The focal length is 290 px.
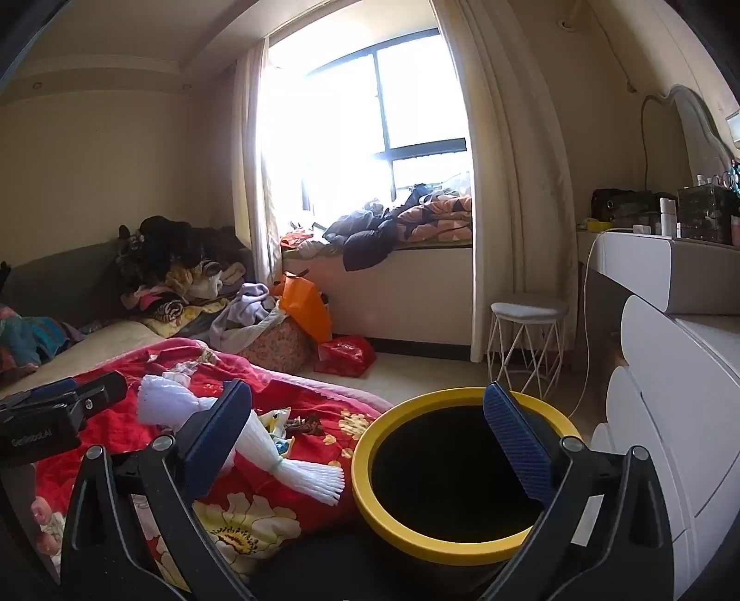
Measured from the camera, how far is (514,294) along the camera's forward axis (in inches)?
46.77

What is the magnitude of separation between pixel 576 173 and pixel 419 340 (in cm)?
129.6

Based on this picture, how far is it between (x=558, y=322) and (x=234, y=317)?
1.665 meters

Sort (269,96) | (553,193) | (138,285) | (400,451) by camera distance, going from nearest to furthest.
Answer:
(400,451) < (553,193) < (138,285) < (269,96)

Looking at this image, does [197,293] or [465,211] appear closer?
[465,211]

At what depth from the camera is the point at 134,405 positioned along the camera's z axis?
1.253 ft

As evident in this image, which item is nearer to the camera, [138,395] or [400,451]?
[138,395]

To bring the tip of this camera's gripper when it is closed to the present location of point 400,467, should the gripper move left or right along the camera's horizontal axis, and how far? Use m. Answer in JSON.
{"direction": "right", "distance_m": 0.044}

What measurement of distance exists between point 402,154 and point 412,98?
0.543 meters

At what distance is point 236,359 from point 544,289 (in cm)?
129.5

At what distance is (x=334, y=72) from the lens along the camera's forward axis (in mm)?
2119

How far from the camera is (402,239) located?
1536 mm

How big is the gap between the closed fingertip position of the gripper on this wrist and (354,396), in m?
0.363

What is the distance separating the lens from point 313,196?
250.7cm

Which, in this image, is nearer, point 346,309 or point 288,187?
point 346,309

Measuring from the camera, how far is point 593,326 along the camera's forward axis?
3.492 feet

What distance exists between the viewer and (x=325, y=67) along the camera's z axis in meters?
2.135

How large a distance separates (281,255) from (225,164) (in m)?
1.232

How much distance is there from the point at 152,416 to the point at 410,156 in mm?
2333

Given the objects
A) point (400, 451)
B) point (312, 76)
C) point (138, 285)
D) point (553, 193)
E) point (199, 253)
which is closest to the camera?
point (400, 451)

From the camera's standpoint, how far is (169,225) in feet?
5.042

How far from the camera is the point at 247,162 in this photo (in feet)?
5.830

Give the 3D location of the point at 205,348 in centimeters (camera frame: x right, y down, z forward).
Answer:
(-43.4, 11.9, 66.3)

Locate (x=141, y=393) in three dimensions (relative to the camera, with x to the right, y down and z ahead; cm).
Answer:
(-24.7, 9.8, 22.6)

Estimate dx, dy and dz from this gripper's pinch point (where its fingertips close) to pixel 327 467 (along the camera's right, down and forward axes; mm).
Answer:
(-46, 144, 145)

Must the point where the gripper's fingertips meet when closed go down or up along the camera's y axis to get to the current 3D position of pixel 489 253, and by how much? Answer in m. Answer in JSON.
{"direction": "up", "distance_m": 0.261}

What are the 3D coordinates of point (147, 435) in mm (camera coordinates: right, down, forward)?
(-344, 205, 307)
